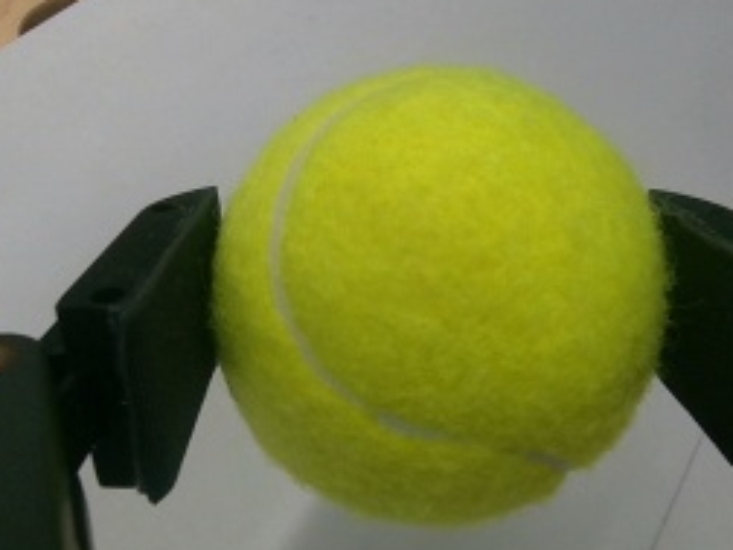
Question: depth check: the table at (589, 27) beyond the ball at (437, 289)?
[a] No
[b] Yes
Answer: b

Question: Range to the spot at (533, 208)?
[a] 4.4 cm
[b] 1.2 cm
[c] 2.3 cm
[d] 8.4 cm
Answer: d

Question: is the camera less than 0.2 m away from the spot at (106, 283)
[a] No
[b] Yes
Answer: b

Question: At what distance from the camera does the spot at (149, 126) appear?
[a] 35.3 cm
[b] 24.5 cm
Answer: b

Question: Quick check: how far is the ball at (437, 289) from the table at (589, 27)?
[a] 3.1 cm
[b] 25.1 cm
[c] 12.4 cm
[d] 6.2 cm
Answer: b

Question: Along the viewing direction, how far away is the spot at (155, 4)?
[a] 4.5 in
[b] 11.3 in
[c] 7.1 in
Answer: b

